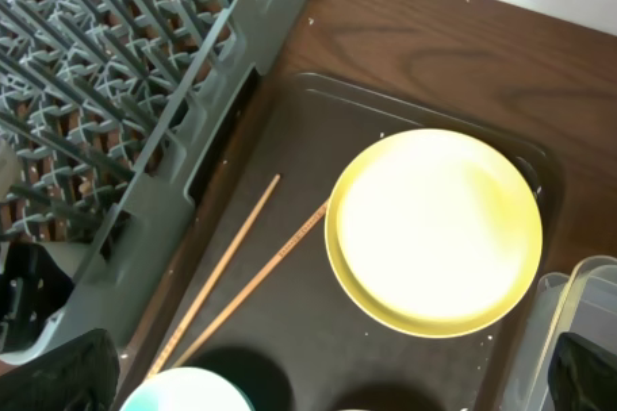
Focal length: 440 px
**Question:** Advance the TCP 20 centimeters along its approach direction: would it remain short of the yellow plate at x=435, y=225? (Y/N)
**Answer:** Y

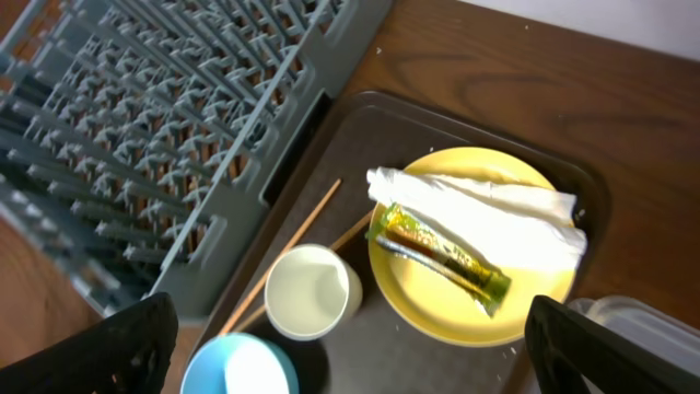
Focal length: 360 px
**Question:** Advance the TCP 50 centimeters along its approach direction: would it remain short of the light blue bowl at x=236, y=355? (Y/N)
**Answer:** N

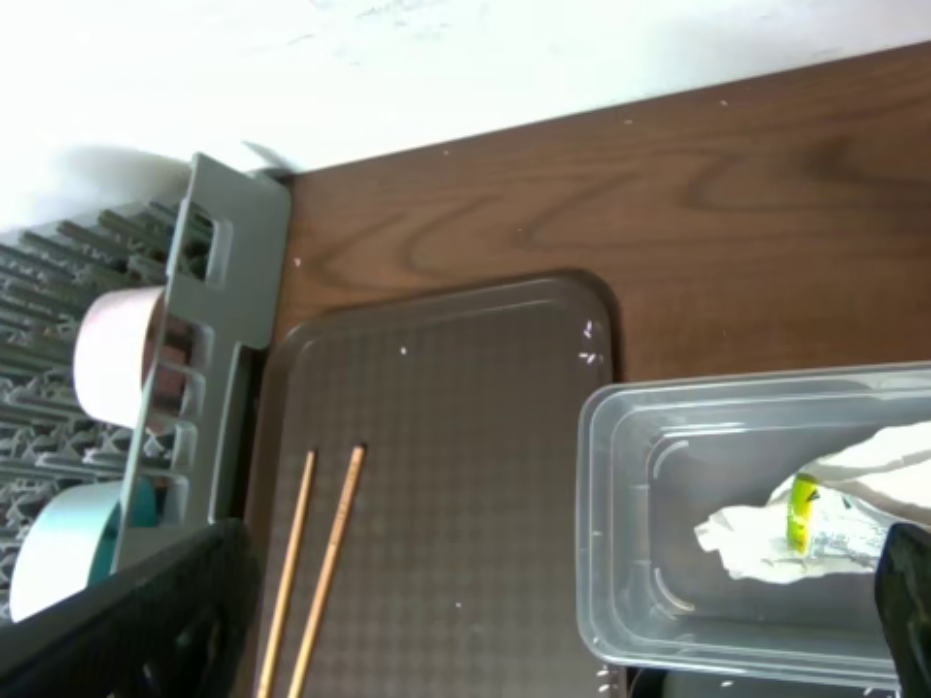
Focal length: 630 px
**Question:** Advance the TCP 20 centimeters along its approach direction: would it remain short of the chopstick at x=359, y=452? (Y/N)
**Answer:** Y

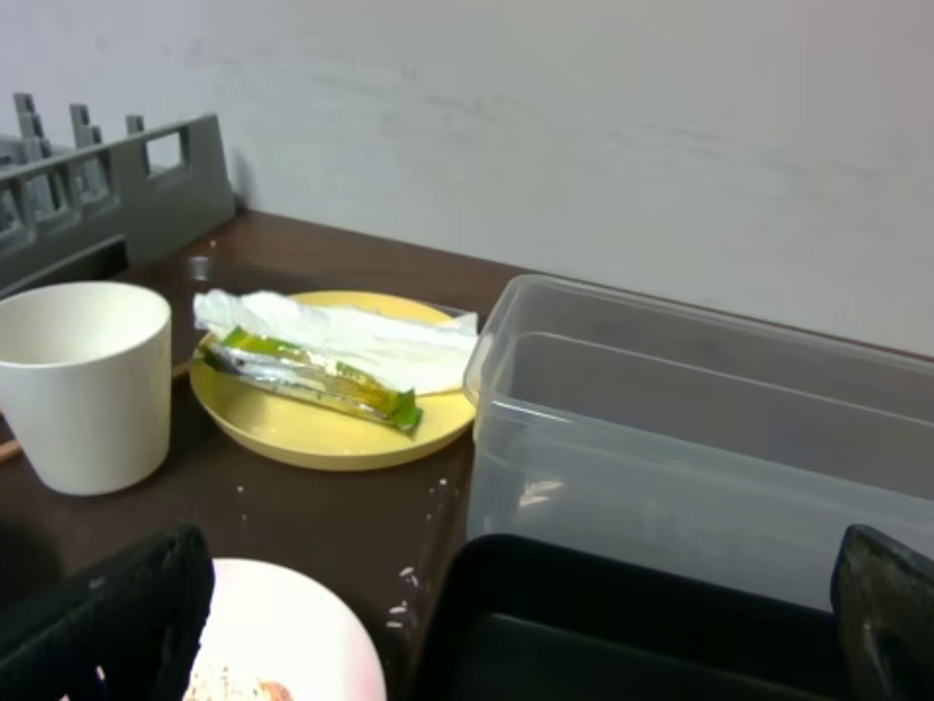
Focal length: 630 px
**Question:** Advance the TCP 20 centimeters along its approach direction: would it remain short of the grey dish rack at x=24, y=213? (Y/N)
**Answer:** Y

